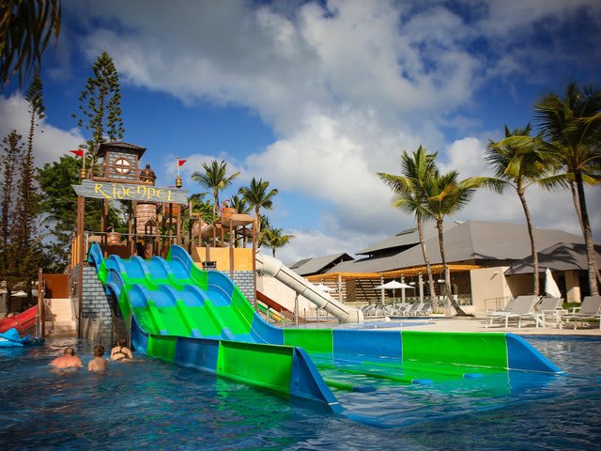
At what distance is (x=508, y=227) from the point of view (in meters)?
37.6

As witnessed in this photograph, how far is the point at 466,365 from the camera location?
870cm

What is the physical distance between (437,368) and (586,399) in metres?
2.86

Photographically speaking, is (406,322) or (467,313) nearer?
(406,322)

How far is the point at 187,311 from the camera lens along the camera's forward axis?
14484 mm

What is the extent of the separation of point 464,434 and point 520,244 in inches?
1294

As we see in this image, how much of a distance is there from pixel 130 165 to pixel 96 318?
9.37 metres

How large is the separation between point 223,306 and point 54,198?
83.5 ft

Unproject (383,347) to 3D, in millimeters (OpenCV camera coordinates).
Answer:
(1673, 2449, 10148)

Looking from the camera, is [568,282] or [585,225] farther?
[568,282]

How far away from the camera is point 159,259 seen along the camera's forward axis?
19.3 m

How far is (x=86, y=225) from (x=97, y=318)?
18629mm

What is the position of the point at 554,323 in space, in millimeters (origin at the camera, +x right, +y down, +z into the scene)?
(7901, 3054, 15680)

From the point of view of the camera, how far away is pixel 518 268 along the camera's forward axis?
1074 inches

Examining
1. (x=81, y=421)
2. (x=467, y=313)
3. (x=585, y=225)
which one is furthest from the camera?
(x=467, y=313)

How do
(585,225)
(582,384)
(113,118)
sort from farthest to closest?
(113,118) → (585,225) → (582,384)

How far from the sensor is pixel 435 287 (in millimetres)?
37625

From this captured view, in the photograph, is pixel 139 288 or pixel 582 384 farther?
pixel 139 288

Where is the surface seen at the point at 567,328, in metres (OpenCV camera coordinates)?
(7.93, 3.05, 14.95)

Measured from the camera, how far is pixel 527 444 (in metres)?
4.40

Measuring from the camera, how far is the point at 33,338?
50.6ft

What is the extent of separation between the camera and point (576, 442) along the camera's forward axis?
443cm

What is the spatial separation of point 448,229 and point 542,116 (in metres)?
22.6
